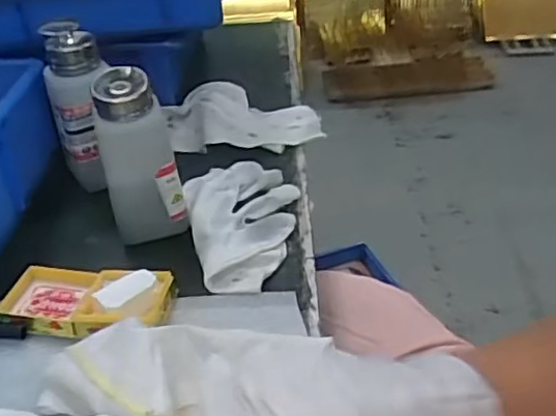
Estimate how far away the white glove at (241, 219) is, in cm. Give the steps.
Edge pixels: (241, 161), (241, 293)
Physical span ≈ 10.1 cm
Span in the image = 293 − 161 = 132 px
Focal length ≈ 660 px
Distance = focal length × physical span ÷ span in the image = 660 × 10.1 ÷ 132 = 50.5 cm
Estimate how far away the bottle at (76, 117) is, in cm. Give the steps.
Edge pixels: (72, 21), (88, 192)
Physical span ≈ 14.5 cm
Span in the image = √((88 − 72)² + (192 − 21)²) = 172 px
Distance = focal length × physical span ÷ span in the image = 660 × 14.5 ÷ 172 = 55.6 cm
